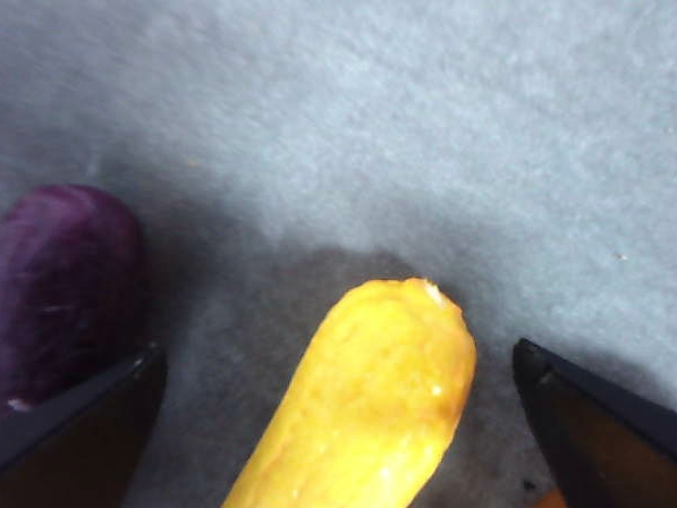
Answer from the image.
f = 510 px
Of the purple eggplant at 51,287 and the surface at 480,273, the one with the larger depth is the surface at 480,273.
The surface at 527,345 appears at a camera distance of 0.127m.
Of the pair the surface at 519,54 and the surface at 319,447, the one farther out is the surface at 519,54.
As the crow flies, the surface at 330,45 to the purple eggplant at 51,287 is 0.103m.
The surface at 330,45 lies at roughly 0.157m from the camera.
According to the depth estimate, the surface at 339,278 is 0.158m from the camera.
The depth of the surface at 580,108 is 0.151m.
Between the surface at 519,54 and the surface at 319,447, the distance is 0.123m.
